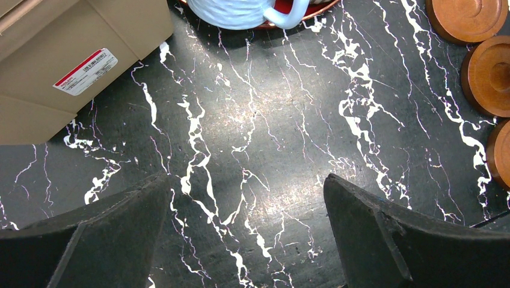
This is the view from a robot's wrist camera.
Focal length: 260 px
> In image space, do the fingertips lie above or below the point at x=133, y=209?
The fingertips appear above the point at x=133, y=209 in the photo.
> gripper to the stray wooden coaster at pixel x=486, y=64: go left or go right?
Going by the photo, right.
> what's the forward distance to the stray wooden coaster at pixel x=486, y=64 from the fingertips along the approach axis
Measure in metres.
Roughly 0.219 metres ahead of the tips.
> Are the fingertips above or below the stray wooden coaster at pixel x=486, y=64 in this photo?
The fingertips appear below the stray wooden coaster at pixel x=486, y=64 in the photo.
